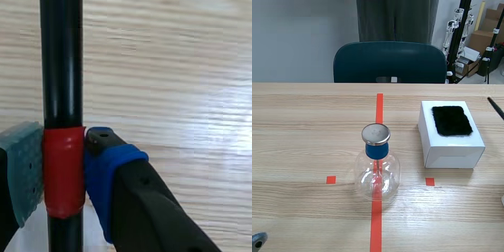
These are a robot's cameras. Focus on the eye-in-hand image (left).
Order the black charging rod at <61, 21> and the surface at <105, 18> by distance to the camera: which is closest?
The black charging rod at <61, 21>
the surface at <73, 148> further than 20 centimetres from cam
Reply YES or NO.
NO
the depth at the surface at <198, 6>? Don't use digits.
Nineteen centimetres
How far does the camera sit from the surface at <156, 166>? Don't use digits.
Twenty-two centimetres
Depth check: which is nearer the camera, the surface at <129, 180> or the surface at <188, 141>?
The surface at <129, 180>
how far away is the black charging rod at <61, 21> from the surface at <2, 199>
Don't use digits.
Five centimetres
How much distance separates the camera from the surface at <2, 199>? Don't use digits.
Nine centimetres
